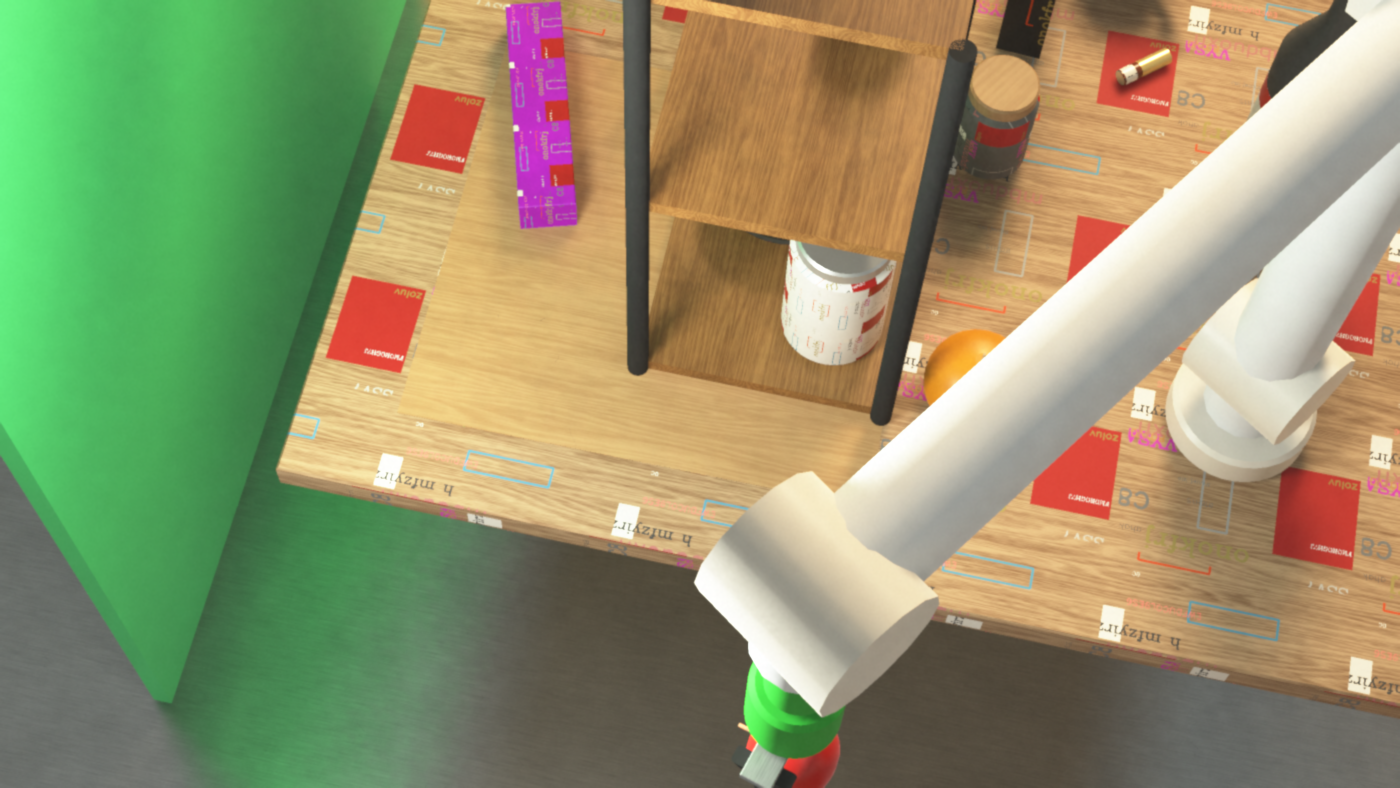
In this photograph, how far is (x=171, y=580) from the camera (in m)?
2.35

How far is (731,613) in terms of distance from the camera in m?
1.17

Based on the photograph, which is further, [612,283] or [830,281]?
[612,283]

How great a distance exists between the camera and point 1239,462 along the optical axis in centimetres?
176.5

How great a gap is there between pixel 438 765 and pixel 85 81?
0.91m

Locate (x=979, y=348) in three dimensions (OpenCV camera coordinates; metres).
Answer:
(0.219, -0.036, 1.755)

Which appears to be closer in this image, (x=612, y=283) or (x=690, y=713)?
(x=612, y=283)

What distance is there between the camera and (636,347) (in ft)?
5.83

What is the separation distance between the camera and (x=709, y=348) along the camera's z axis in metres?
1.82

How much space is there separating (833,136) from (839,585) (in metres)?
0.55

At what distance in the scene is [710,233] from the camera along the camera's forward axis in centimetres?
186.7

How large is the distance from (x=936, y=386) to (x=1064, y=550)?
0.16 metres

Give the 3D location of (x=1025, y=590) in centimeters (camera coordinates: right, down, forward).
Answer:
(25.4, 15.3, 175.0)

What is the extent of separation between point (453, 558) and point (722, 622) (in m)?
0.31

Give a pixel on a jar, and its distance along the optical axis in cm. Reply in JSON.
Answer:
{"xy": [998, 117], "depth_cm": 182.3}

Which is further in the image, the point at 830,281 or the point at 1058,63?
the point at 1058,63

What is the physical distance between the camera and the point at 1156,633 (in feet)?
5.70

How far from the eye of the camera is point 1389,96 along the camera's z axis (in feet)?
4.08
